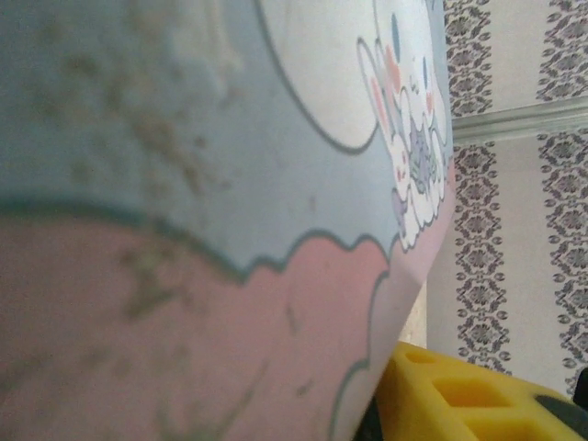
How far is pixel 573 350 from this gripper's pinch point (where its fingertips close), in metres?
0.582

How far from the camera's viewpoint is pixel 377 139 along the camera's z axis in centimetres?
7.4

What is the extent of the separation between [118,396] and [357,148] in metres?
0.053

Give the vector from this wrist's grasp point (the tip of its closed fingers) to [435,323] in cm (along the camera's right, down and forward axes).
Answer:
(23.9, 13.0, 49.4)

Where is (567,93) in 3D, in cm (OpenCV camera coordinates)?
(44.3, -20.7, 56.7)

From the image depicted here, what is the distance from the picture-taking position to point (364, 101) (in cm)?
7.0

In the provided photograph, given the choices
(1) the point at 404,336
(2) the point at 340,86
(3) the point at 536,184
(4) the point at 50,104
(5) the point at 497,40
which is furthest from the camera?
(3) the point at 536,184

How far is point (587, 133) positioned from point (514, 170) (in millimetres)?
116

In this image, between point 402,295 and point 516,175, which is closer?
point 402,295

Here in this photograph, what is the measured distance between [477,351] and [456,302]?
7.8 centimetres

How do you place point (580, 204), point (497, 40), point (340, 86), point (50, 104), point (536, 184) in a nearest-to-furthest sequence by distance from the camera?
point (50, 104) → point (340, 86) → point (497, 40) → point (580, 204) → point (536, 184)

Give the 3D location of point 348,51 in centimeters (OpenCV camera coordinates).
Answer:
(1.1, -3.1, 6.5)

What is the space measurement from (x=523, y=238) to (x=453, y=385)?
0.606m

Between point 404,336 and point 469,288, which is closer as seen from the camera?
point 404,336

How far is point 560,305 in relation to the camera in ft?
1.703

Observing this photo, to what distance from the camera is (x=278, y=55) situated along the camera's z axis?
5.0cm

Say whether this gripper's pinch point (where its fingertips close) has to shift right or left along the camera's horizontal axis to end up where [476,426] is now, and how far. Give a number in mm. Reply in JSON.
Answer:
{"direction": "right", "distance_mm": 30}

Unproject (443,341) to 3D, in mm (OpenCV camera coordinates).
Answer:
(248, 188, 574)

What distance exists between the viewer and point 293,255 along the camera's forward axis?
0.168 feet

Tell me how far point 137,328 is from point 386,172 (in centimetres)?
5.9

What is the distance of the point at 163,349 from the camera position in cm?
3.7

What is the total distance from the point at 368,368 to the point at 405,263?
0.029m

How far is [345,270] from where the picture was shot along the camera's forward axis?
6.1cm

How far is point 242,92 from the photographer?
0.148 ft

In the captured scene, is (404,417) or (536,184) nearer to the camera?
(404,417)

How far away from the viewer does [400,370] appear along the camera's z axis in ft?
0.240

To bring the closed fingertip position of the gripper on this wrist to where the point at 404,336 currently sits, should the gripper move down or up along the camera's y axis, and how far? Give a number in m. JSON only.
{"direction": "down", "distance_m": 0.090}
